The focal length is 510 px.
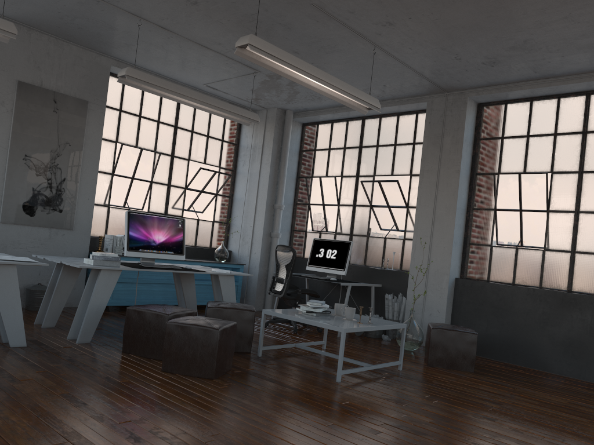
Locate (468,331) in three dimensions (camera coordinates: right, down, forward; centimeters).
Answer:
(174, 97, 523)

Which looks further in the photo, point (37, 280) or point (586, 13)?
point (37, 280)

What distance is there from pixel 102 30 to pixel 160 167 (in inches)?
90.7

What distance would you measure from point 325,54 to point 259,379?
3674mm

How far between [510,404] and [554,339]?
1.92 meters

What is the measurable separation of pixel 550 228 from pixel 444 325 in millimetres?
1776

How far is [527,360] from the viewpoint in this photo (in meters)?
5.81

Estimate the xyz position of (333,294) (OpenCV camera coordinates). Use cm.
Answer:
(55, 86, 774)

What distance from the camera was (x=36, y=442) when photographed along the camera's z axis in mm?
2436

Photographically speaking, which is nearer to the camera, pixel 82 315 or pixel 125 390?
pixel 125 390

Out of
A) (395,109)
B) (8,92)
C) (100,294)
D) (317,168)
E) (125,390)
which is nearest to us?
(125,390)

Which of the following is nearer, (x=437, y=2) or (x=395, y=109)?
(x=437, y=2)

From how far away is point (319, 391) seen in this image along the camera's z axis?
386 centimetres

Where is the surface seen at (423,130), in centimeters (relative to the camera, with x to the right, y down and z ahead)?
(176, -148, 715)

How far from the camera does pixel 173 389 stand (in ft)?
11.5

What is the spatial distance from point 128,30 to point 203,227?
11.3 feet

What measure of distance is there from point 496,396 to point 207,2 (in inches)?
172

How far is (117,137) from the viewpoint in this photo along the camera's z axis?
716cm

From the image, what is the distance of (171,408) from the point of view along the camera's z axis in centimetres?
314

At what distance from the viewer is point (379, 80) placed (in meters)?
6.43

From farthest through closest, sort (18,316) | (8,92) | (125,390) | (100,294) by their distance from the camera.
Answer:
(8,92)
(100,294)
(18,316)
(125,390)

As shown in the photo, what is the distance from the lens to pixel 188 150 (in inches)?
317

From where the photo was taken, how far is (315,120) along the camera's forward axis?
27.6ft
